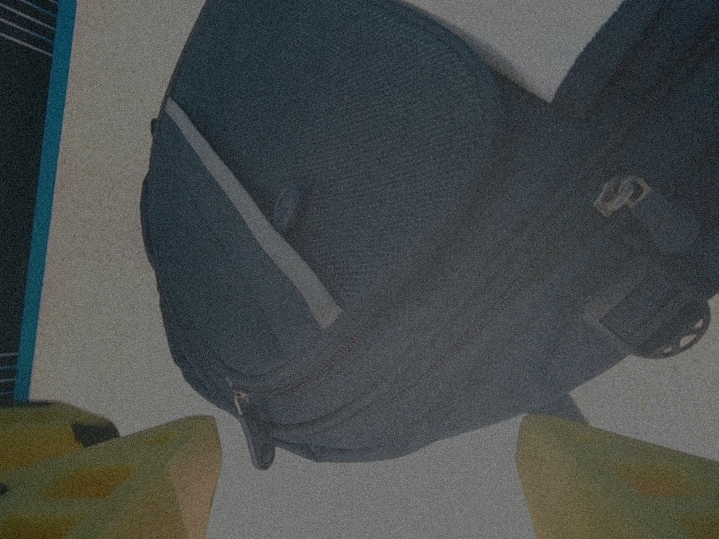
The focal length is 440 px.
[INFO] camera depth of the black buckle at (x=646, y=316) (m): 0.14
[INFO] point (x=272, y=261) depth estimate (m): 0.18
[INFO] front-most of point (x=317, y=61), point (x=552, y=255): point (x=552, y=255)
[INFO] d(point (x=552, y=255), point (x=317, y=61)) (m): 0.13
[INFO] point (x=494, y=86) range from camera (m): 0.14
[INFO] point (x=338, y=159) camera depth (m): 0.18
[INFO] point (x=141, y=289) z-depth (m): 0.44
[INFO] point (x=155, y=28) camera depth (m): 0.46
